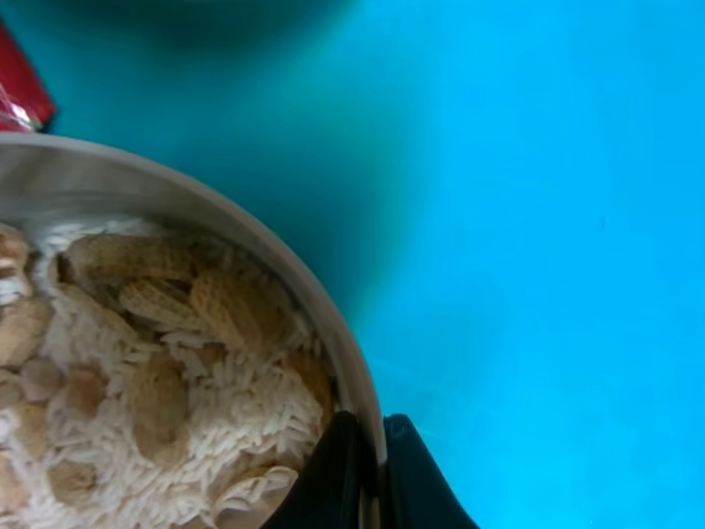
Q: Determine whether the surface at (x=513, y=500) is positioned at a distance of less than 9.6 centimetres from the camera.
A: no
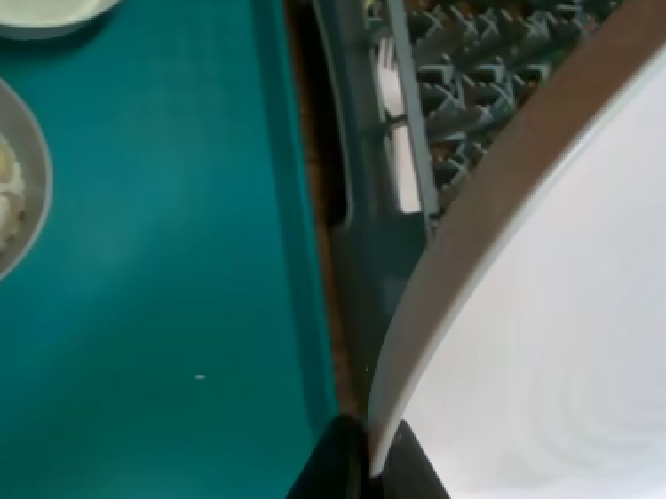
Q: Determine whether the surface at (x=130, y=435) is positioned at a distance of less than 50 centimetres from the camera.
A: yes
